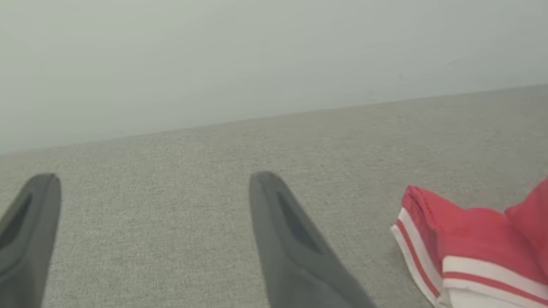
Tell me the distance from the camera to the surface at column 244, row 81. Give it in millimeters. Return JSON.
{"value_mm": 670}
How far is the surface at column 201, row 0 to the surface at column 500, row 265 (millimeters)? Return JSON.
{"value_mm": 476}
camera to the surface at column 423, row 206 distance pls
Give it in millimeters. Return JSON.
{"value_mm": 289}
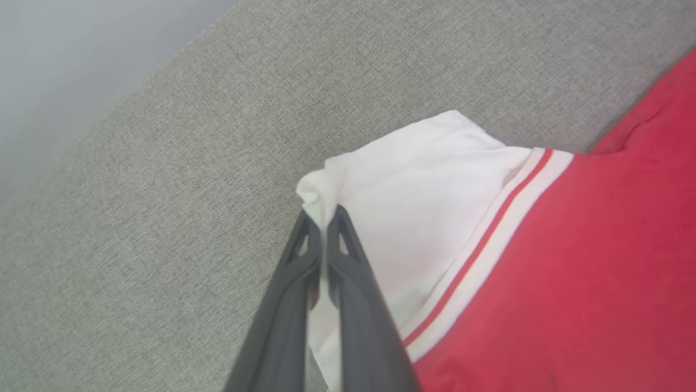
Tell me the distance from the camera to the surface at column 117, row 55. Give it in millimeters. Return JSON.
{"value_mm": 294}
How far is the surface at column 209, row 65 to the surface at column 117, row 55 (millimeters)? Return JSON.
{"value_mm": 184}
camera to the surface at column 209, row 65 distance pls
Give it in millimeters. Return JSON.
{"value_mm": 192}
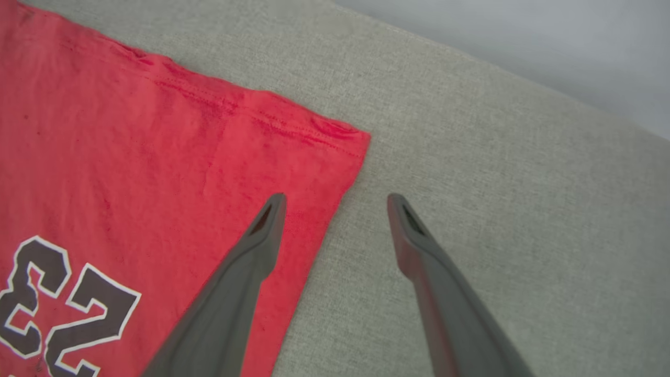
Tell me the distance from the camera to the surface at column 389, row 69. Give it in millimeters. Return JSON.
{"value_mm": 184}
How far is the surface at column 158, row 106 to the surface at column 159, row 301 (millimeters)? Return JSON.
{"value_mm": 129}
camera to the surface at column 159, row 301 distance pls
Give it in millimeters. Return JSON.
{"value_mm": 159}
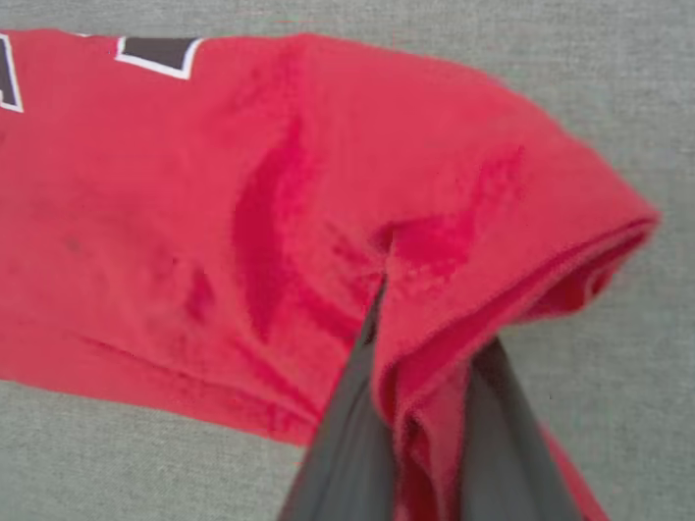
Tell me the distance from the camera to the surface at column 12, row 304. Give it in millimeters. Return JSON.
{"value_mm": 199}
How far is the surface at column 86, row 404 to the surface at column 74, row 106 (millimeters)? Return JSON.
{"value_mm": 110}
camera to the surface at column 637, row 397 distance pls
Give it in millimeters. Return JSON.
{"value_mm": 131}
